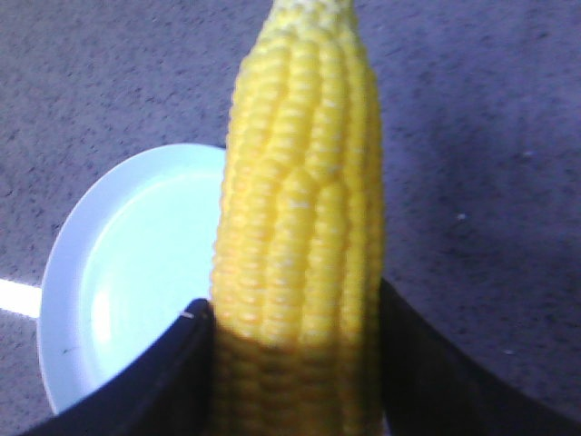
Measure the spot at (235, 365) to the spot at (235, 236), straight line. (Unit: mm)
It's about 29mm.

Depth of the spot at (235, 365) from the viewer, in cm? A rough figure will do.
Maybe 8cm.

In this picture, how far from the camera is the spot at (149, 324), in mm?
It's roughly 259mm from the lens.

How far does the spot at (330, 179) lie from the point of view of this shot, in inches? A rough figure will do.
That's 4in.

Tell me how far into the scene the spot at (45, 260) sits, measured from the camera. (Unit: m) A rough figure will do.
Approximately 0.31m.

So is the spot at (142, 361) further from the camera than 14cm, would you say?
no

